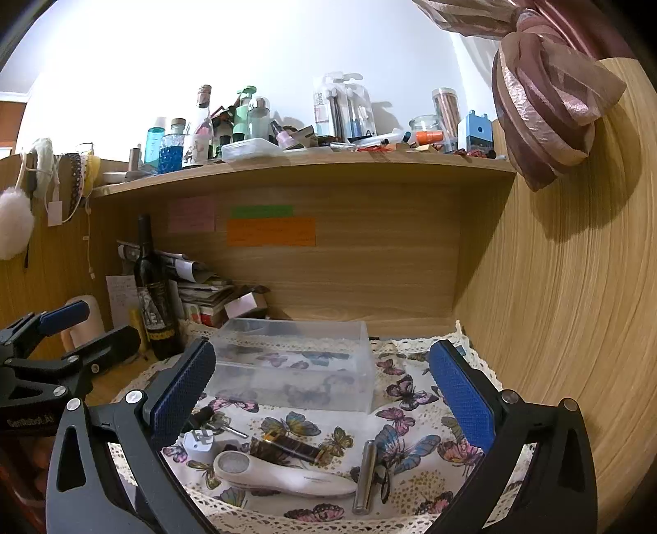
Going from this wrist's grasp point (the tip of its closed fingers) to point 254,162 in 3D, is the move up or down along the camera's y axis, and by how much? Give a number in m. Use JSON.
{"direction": "up", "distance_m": 0.179}

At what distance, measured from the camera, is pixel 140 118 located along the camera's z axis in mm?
519

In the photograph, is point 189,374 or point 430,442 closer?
point 189,374

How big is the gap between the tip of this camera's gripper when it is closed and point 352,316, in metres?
0.440

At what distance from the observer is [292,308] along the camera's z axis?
1.875 ft

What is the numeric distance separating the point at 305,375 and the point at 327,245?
0.974 feet

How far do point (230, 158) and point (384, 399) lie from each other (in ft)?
1.301

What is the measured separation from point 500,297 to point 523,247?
0.312 feet

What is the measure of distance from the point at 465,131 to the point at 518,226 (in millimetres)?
176

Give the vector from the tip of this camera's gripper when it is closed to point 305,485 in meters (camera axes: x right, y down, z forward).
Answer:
(-0.017, 0.171, 0.052)

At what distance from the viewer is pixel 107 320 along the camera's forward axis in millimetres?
407

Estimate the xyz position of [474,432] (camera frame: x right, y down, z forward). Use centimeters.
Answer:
(5.2, 5.4, 6.1)

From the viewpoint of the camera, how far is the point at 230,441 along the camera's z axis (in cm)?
25.3

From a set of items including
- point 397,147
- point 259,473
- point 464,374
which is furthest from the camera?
point 397,147

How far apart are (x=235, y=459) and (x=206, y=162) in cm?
41.3

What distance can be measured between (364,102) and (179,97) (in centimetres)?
50.5

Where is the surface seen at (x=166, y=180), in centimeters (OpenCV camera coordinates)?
(-23.9, -14.1, 32.0)

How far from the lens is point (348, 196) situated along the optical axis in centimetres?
50.3

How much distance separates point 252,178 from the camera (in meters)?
0.374

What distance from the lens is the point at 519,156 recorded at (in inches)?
6.39

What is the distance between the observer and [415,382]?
0.368 metres

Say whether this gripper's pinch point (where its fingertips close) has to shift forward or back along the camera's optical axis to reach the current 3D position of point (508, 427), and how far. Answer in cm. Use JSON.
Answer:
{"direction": "back", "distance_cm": 8.2}

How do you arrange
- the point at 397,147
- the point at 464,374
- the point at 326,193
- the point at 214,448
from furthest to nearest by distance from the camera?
the point at 326,193, the point at 397,147, the point at 214,448, the point at 464,374

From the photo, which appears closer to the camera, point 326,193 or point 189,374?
point 189,374

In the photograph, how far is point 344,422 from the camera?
0.294m

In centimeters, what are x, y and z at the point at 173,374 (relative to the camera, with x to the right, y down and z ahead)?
(-5.4, 3.7, 7.6)
